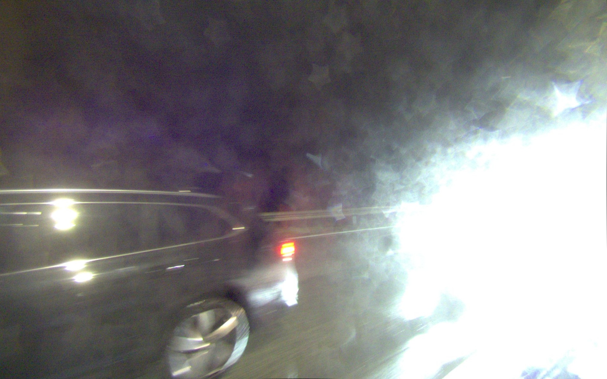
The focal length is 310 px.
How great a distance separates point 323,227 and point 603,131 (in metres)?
74.2

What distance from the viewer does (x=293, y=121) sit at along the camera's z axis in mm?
21216

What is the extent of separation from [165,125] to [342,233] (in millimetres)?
7878

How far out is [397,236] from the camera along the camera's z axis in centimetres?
1014

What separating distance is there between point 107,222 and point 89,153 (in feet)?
39.7

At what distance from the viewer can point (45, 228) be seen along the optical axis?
1833 mm

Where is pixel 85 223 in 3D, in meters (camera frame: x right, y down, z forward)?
(-1.49, 0.25, 2.19)

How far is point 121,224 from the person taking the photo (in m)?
2.36

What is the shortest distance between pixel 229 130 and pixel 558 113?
49.6m

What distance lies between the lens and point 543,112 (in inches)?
1827

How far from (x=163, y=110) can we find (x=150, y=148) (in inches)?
69.3

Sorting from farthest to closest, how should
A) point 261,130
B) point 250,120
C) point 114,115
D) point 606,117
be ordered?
point 606,117 > point 261,130 > point 250,120 > point 114,115

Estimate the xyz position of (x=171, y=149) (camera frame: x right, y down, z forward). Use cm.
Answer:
(-502, -139, 1235)

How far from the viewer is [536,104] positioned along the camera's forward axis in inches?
1881

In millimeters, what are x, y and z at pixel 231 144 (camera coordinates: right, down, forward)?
(-4675, -2737, 21613)

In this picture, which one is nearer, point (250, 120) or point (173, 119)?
point (173, 119)

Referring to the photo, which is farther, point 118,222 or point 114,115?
point 114,115

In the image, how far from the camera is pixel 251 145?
21.4 meters

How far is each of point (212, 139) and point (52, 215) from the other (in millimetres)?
12384

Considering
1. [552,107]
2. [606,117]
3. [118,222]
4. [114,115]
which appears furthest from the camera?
[606,117]

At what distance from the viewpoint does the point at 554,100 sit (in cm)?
4524

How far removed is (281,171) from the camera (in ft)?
69.9
